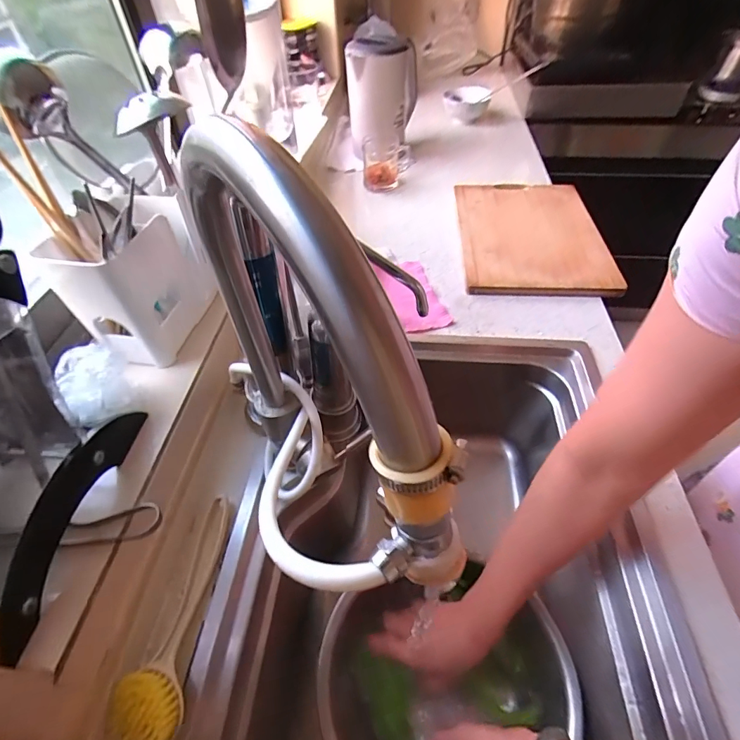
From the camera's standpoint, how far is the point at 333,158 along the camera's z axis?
108.3cm

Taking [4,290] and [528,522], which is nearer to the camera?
[4,290]

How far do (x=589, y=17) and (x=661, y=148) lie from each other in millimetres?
992

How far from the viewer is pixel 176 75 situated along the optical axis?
0.491 metres

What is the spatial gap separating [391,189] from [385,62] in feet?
0.830

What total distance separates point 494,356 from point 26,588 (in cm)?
56.2

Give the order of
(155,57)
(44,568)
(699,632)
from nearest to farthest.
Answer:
(44,568) < (699,632) < (155,57)

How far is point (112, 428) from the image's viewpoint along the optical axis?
1.266 feet

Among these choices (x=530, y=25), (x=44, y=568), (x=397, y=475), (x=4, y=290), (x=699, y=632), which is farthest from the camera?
(x=530, y=25)

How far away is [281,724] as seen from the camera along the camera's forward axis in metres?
0.521

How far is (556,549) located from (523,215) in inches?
25.81

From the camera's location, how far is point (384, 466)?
0.148 meters

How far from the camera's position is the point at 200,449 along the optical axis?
475 mm

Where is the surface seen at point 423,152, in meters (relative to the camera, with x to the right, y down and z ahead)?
(0.133, -0.543, 1.013)

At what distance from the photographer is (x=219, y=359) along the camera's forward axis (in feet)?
1.646

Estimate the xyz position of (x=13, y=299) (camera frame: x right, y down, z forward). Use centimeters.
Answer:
(-25.1, -5.0, 28.5)

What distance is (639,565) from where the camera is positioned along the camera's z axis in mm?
410

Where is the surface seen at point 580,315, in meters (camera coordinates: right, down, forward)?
(0.330, -0.085, 0.635)

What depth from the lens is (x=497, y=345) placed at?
601 mm

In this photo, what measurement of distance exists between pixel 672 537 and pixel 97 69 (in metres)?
0.766

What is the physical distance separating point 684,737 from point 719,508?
318 mm

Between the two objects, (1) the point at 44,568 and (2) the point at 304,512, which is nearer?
(1) the point at 44,568
